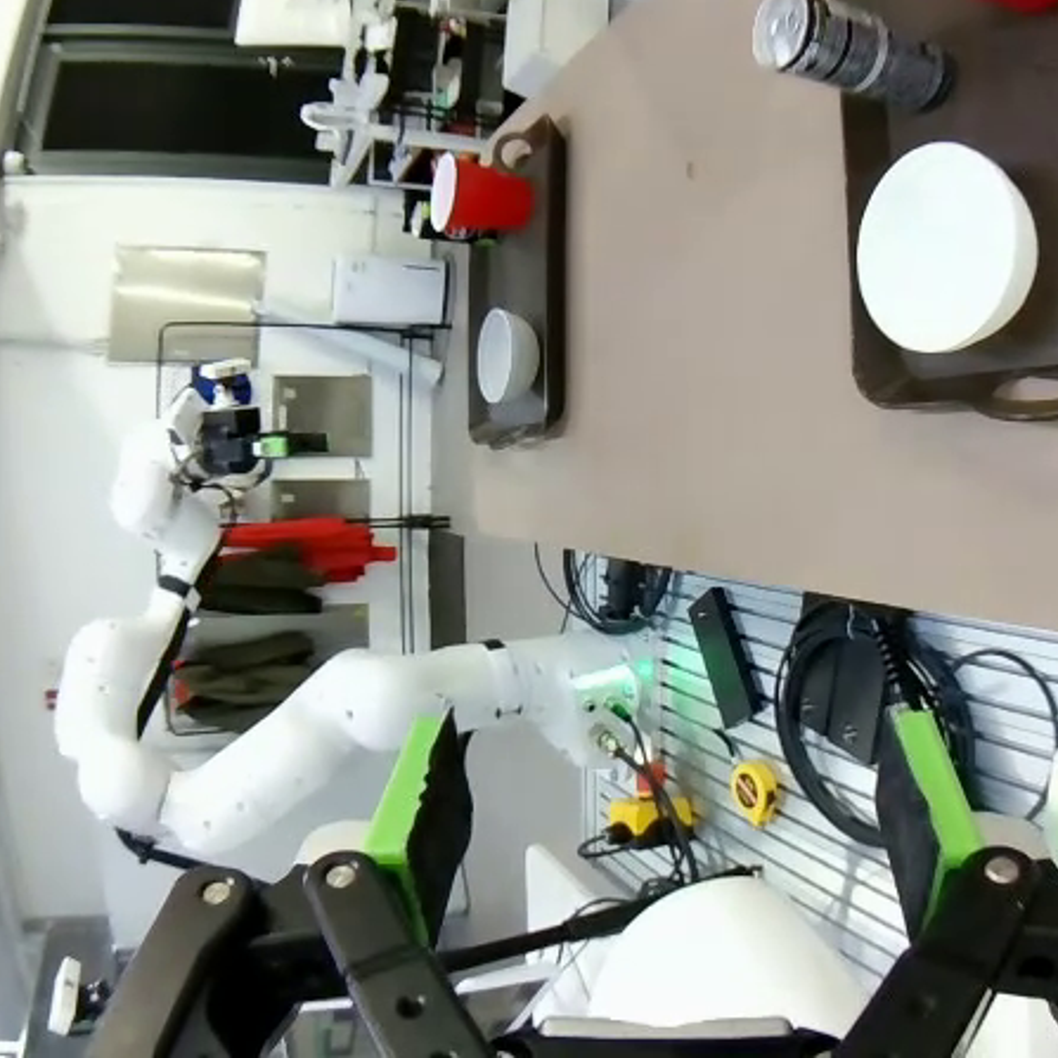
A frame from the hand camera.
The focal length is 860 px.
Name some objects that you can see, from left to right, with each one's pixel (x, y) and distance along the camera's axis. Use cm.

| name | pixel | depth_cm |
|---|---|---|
| red cloth | [337, 550] | 393.1 |
| red cup | [467, 195] | 97.7 |
| white bowl | [507, 349] | 99.8 |
| brown serving tray | [524, 271] | 104.7 |
| black power adapter | [732, 680] | 91.8 |
| yellow tape measure | [753, 786] | 88.8 |
| white bowl | [947, 254] | 41.4 |

